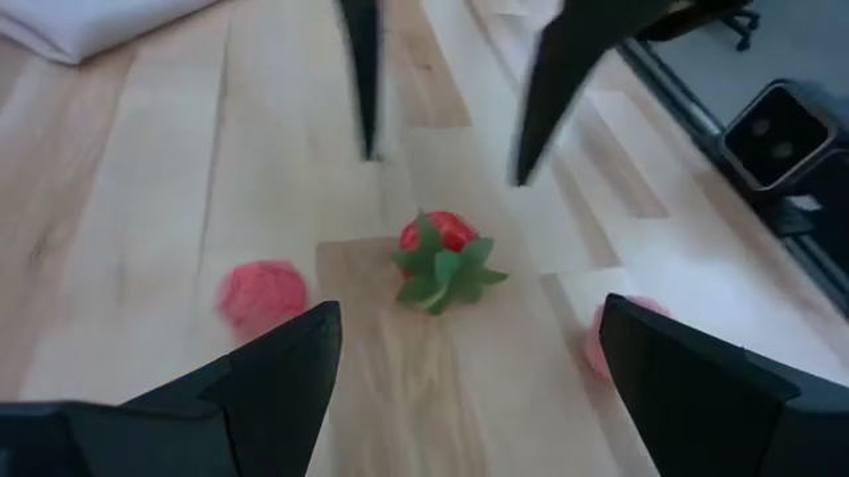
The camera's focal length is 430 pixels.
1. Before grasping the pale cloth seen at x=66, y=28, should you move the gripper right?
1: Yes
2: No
2
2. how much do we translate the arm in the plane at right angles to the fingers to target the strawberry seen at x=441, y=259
Left by 0.6 cm and up by 0.0 cm.
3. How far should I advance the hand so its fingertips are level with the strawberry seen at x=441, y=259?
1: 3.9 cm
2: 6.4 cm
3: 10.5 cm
1
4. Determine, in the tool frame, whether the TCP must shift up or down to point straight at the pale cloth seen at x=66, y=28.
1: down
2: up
2
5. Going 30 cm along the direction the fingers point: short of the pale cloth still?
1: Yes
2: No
2
